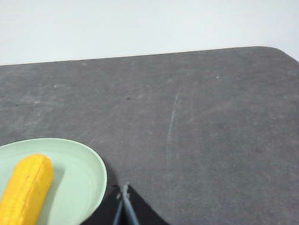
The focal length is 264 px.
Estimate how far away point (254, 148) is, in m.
0.349
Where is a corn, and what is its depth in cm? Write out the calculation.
Position in the image: (22, 198)
Edge pixels: (1, 195), (40, 210)
Size in pixels = sqrt((40 - 1)**2 + (210 - 195)**2) = 42 px
Physical size ~ 4.0 cm
Distance = focal length * physical size / size in pixels = 264 * 4.0 / 42 = 25.1 cm
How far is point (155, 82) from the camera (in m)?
0.575
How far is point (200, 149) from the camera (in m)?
0.358
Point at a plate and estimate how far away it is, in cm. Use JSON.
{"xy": [77, 177], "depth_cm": 32.5}
